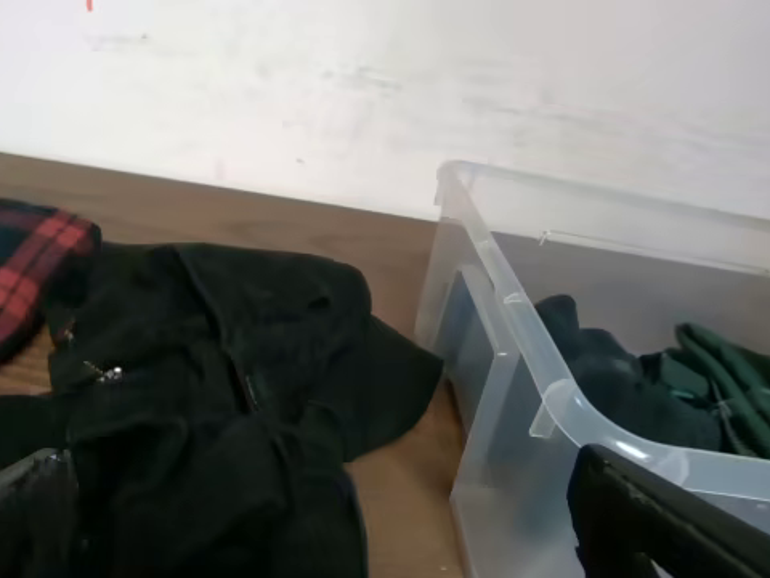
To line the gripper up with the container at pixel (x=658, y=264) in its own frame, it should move 27.3 cm to the right and 8.8 cm down.
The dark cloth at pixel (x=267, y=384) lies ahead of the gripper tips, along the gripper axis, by 13.6 cm.
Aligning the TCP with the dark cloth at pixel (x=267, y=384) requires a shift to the left.
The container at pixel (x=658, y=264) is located 41.8 cm from the end effector's fingertips.
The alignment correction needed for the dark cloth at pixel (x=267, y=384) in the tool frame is 2.1 cm to the left and 8.0 cm down.
